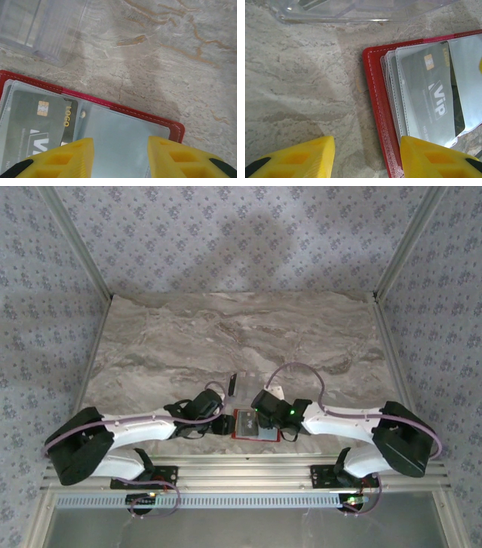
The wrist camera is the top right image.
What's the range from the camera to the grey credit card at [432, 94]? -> The grey credit card at [432, 94] sits 0.116 meters from the camera.
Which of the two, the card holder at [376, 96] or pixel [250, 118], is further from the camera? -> Ranking the card holder at [376, 96] and pixel [250, 118] by depth, the farther comes out as the card holder at [376, 96].
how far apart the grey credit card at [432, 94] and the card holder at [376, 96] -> The straight-line distance between the grey credit card at [432, 94] and the card holder at [376, 96] is 0.049 meters.
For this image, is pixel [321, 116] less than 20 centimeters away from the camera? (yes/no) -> Yes
